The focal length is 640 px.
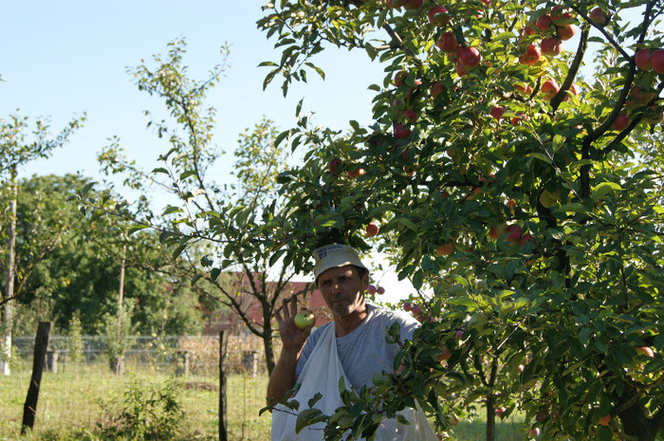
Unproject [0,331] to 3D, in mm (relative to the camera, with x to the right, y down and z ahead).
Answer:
(-6429, 2152, 12469)

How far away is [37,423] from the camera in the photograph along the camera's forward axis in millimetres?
7070

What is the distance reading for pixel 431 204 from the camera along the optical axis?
7.48 feet

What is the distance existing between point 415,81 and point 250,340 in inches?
532

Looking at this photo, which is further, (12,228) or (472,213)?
(12,228)

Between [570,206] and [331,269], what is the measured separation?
121 cm

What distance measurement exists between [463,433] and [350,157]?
15.9 feet

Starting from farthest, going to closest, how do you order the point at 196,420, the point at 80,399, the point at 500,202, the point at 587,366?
the point at 80,399, the point at 196,420, the point at 500,202, the point at 587,366

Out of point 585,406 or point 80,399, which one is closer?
point 585,406

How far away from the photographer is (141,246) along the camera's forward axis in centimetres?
658

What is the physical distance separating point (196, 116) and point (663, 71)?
209 inches

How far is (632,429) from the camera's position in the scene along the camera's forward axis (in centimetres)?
245

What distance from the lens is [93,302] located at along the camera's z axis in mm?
31828

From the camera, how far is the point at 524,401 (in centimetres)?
288

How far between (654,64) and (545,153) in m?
0.43

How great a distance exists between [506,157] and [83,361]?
18.7 m

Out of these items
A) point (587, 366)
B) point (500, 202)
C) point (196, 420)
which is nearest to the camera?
point (587, 366)

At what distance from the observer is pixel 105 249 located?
7.09 metres

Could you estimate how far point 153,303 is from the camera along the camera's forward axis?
3453 centimetres

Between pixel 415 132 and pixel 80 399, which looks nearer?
pixel 415 132

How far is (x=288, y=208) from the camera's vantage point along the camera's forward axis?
2805 millimetres

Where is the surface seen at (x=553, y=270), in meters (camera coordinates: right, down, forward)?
(0.69, 0.16, 2.01)

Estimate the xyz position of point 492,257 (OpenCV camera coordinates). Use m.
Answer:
(0.54, 0.12, 2.15)
